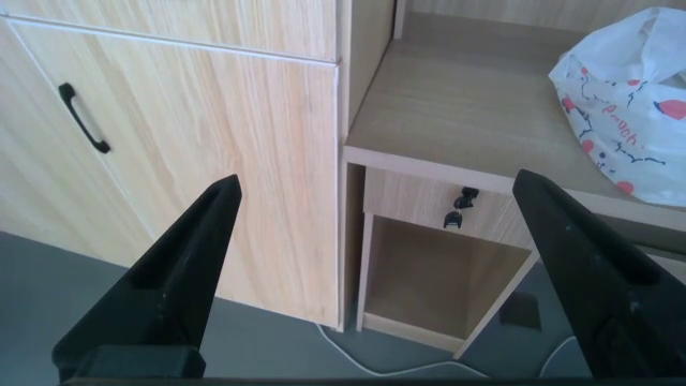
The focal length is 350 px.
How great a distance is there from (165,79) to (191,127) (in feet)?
0.25

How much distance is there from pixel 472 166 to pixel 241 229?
455 mm

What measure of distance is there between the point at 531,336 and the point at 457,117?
79.2 centimetres

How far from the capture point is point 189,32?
1.340ft

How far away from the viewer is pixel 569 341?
3.250ft

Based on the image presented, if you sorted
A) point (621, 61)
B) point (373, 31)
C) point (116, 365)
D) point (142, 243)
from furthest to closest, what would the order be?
1. point (142, 243)
2. point (621, 61)
3. point (373, 31)
4. point (116, 365)

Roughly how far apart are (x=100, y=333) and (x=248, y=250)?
2.321ft

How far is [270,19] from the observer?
14.65 inches

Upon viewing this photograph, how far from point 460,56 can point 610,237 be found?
0.62 meters

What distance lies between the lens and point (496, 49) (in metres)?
0.64

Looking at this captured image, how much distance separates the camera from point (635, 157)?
0.40 meters

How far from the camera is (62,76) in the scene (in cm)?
51.6

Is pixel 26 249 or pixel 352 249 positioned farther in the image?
pixel 26 249

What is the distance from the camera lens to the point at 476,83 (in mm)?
571

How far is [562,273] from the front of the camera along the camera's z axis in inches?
3.99

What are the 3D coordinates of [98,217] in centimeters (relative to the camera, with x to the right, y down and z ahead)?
(-59.0, 2.4, 84.6)

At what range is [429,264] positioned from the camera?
3.332 feet

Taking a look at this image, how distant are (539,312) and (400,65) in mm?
858

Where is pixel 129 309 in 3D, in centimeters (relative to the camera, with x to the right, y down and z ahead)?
(-4.6, 2.2, 7.6)

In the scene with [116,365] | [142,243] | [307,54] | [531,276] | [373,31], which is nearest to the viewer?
[116,365]

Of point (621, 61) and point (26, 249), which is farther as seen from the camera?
point (26, 249)

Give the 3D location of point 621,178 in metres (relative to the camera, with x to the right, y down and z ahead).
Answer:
(0.337, -0.035, 0.421)

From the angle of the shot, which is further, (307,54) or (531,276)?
(531,276)
